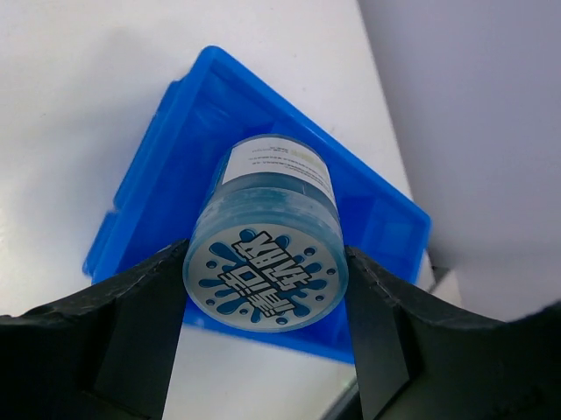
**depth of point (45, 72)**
That's 0.257 m.

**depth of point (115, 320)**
That's 0.080 m.

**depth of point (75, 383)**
That's 0.066 m.

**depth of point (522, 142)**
That's 0.452 m.

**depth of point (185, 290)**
That's 0.136 m.

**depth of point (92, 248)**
That's 0.279 m.

